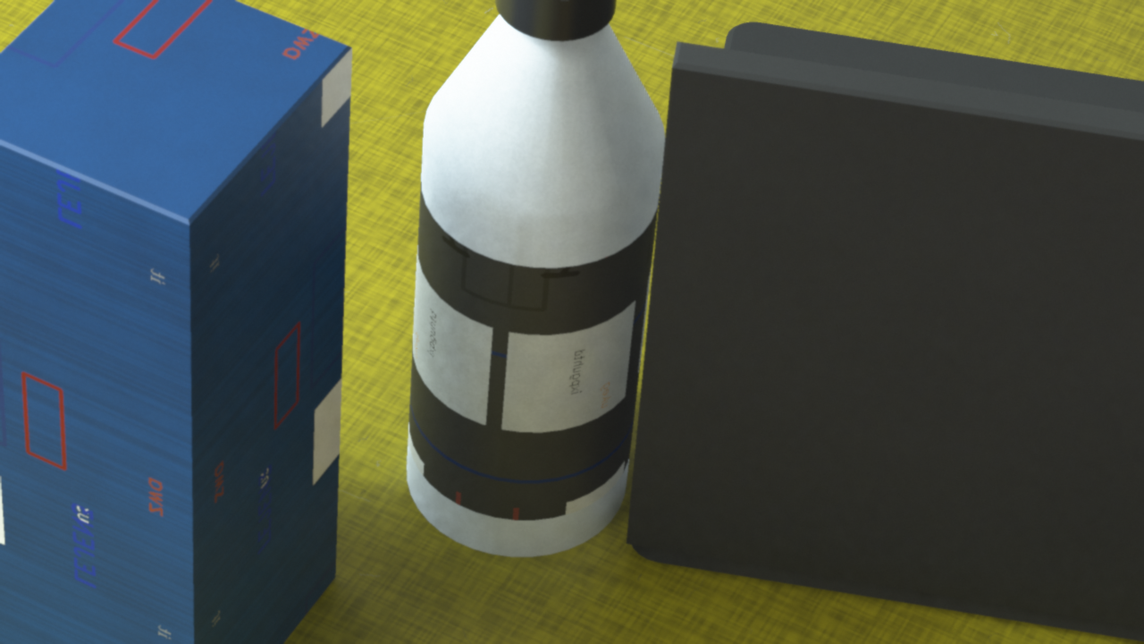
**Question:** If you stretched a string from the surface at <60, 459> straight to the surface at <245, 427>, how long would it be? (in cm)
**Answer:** Around 4.6 cm, point to point.

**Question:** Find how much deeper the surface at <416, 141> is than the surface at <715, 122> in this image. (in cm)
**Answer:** That's about 27.5 cm.

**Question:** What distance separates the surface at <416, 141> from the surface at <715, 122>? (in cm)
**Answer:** Around 28.7 cm, point to point.

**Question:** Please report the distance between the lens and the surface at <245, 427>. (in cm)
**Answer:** Depth: 87.9 cm.

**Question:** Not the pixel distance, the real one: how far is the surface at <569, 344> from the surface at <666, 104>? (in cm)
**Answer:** 21.0 cm

